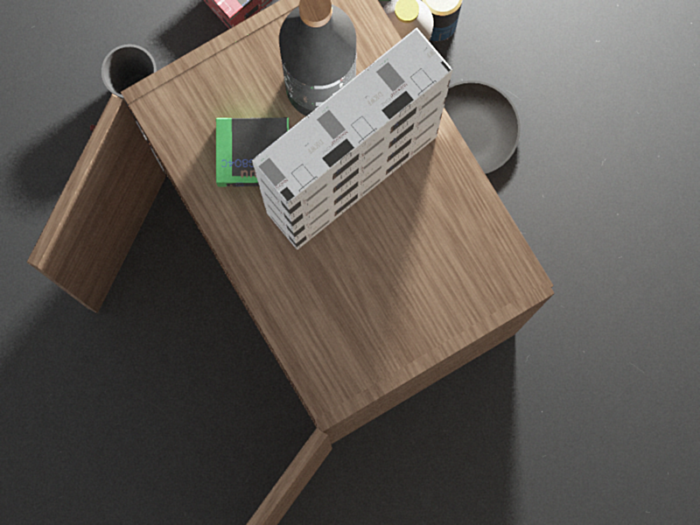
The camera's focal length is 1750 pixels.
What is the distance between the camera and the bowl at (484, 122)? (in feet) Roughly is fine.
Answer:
Depth: 8 feet.
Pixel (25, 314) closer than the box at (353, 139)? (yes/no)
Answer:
no
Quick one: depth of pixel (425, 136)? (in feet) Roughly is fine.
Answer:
I'd say 6 feet.
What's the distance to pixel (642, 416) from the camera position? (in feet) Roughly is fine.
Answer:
Around 8 feet.
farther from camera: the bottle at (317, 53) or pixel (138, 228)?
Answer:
I think pixel (138, 228).
